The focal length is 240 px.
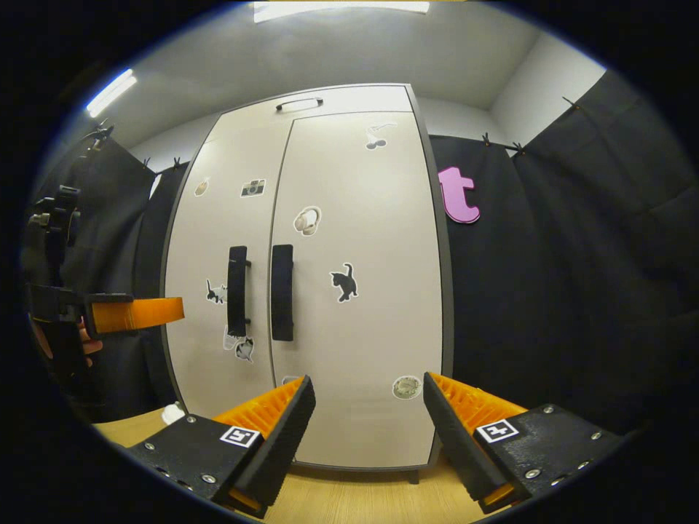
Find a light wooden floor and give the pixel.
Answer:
(349, 499)

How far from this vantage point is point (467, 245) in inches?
29.04

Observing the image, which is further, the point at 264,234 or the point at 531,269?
the point at 531,269

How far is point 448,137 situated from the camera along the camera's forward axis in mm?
869

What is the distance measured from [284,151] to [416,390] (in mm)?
511

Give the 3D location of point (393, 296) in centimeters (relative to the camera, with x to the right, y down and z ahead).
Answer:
(5.9, 5.2, 30.3)

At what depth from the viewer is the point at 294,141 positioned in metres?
0.39

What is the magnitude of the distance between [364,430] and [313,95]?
0.79 metres

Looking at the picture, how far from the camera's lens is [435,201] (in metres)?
0.33

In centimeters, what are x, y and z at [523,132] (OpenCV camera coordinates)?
(118.0, -104.4, 101.8)

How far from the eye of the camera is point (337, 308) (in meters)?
0.31

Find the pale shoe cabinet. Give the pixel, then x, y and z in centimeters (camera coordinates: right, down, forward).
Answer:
(369, 327), at (2.6, 10.0, 29.7)

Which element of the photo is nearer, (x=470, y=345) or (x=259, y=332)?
(x=259, y=332)

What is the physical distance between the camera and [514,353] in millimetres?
593

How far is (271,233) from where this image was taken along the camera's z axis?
0.35 meters

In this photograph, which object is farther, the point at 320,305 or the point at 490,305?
the point at 490,305

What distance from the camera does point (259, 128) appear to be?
422mm

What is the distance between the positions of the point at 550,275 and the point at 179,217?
3.651 feet

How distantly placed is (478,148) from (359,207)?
0.91 metres
